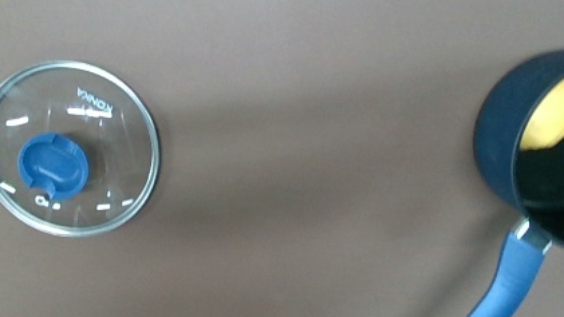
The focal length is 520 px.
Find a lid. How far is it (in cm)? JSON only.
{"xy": [67, 138], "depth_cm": 44.3}
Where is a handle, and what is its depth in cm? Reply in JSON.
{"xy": [527, 245], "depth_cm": 43.7}
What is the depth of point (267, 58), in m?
0.473
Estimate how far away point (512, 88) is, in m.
0.447
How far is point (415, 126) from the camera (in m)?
0.489
